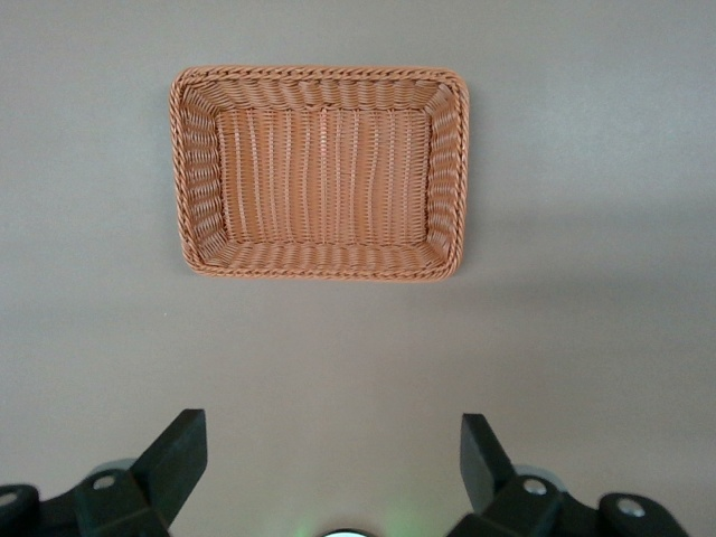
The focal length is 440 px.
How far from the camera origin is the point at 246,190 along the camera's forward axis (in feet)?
1.873

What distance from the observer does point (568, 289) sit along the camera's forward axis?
0.592 meters

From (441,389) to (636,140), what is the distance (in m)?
0.420

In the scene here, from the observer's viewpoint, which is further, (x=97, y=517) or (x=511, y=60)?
(x=511, y=60)

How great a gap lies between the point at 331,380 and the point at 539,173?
402 millimetres

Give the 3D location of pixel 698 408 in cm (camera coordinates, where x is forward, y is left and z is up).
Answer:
(62.4, -48.9, -19.7)

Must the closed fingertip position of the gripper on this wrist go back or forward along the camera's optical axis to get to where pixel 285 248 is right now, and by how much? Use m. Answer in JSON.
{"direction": "forward", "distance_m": 0.410}

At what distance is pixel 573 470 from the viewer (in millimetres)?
648

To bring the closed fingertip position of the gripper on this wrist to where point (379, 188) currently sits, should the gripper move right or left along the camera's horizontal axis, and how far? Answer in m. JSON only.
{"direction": "right", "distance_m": 0.034}

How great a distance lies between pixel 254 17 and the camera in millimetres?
530

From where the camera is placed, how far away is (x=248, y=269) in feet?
1.770

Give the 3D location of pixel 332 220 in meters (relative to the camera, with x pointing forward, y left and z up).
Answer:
(0.576, 0.038, 0.069)

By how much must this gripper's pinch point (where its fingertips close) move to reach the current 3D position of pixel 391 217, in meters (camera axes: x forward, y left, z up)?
(0.407, -0.049, 0.136)

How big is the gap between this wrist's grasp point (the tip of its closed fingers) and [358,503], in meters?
0.585

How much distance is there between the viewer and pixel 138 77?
0.548 meters

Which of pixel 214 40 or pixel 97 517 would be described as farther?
pixel 214 40

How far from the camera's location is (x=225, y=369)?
63.0cm

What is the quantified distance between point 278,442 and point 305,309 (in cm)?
21.5

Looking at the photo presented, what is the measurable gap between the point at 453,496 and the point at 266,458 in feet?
0.957

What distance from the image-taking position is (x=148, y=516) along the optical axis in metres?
0.089

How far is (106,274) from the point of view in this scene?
1.982 feet

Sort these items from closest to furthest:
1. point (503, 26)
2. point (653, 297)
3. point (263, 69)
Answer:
point (263, 69), point (503, 26), point (653, 297)

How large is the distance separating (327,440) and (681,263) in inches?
21.88

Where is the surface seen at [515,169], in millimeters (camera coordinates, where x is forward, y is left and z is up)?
(561, -199, 135)

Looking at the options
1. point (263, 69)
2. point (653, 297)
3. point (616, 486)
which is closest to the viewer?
point (263, 69)

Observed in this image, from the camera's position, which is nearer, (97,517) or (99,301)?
(97,517)

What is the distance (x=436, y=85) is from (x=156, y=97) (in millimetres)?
355
